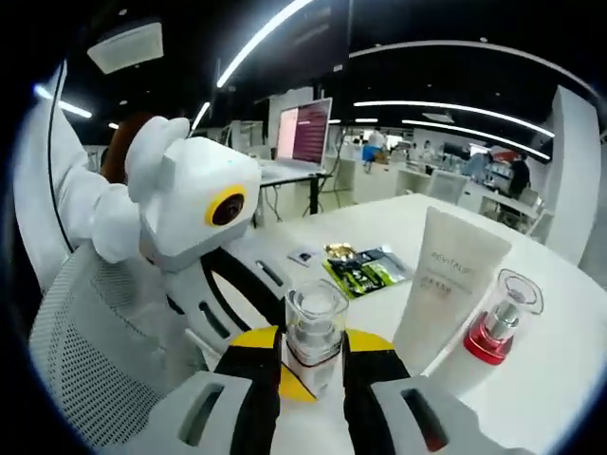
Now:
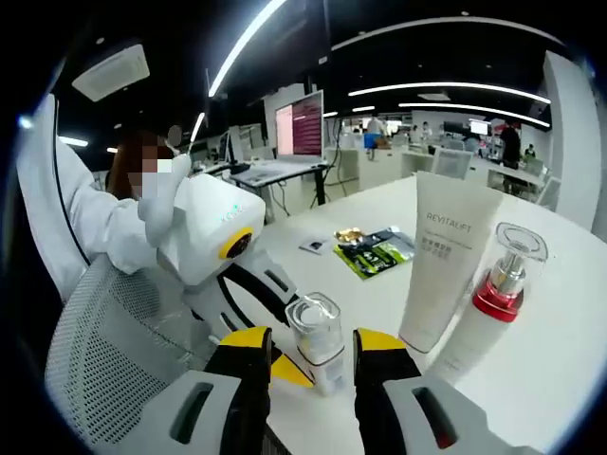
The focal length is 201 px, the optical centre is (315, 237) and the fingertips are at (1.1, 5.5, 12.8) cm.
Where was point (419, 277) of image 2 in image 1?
[414, 312]
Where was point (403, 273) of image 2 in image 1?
[391, 297]
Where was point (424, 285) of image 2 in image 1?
[417, 321]
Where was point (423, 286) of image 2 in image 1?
[416, 321]
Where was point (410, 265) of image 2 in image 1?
[401, 295]
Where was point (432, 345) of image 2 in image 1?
[417, 374]
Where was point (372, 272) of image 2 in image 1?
[359, 292]
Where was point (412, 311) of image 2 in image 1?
[399, 343]
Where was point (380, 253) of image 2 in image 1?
[369, 273]
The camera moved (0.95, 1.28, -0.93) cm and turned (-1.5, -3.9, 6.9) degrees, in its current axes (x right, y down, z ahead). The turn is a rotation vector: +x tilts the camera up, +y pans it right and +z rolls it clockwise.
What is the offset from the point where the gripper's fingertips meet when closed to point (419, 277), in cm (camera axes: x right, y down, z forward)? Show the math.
Same point in image 1: (414, 312)
Lens distortion: too large to triangulate
Depth ~ 13.6 cm
Right of the camera ~ 7.9 cm
Down from the camera ~ 3.0 cm
From the fingertips = (right, down, depth) - fingertips = (7.9, 3.0, 13.6) - (1.1, 5.5, 12.8) = (6.8, -2.5, 0.8) cm
If I closed now, would that point be between the fingertips? no
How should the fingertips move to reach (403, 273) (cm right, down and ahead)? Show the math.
Same point in image 1: (391, 297)
Lens distortion: too large to triangulate
Depth ~ 30.8 cm
Right of the camera ~ 14.5 cm
Down from the camera ~ 6.0 cm
From the fingertips = (right, down, depth) - fingertips = (14.5, 6.0, 30.8) - (1.1, 5.5, 12.8) = (13.4, 0.5, 18.0) cm
If I closed now, would that point be between the fingertips? no
